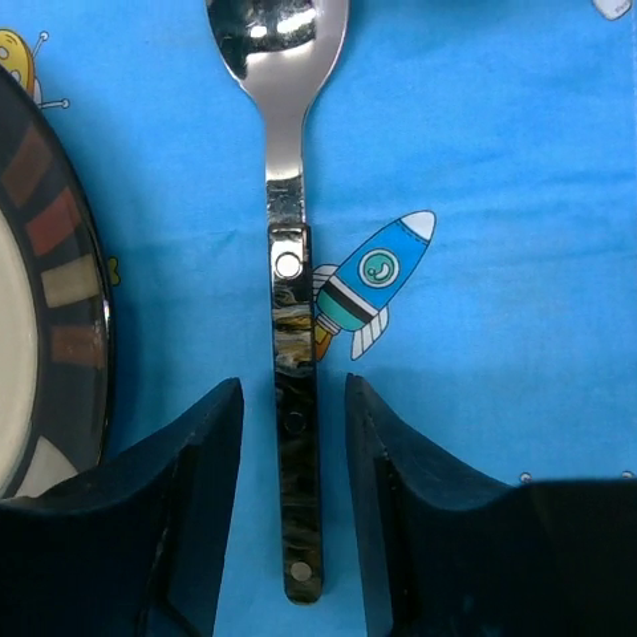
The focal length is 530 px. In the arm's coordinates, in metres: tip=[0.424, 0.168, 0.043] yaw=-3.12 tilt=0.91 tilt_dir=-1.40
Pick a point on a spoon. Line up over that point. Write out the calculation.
Spoon: pixel (280, 45)
Spot straight below the gripper: (297, 388)
Gap right in the picture ≈ -0.003 m
Gap up in the picture ≈ 0.100 m
Picture right, in the arm's axes = (cos(yaw), sin(yaw)) = (cos(-3.12), sin(-3.12)) = (-1.000, -0.022)
Picture up, in the arm's axes = (-sin(yaw), cos(yaw)) = (0.022, -1.000)
Move = gap right * picture right + gap up * picture up = -0.003 * (-1.000, -0.022) + 0.100 * (0.022, -1.000) = (0.005, -0.100) m
Target = tip + move = (0.424, 0.168) + (0.005, -0.100) = (0.429, 0.068) m
Length of the move = sqrt(0.005^2 + (-0.100)^2) = 0.100 m
Already lined up (within 0.02 m)? 0.100 >= 0.02, so no
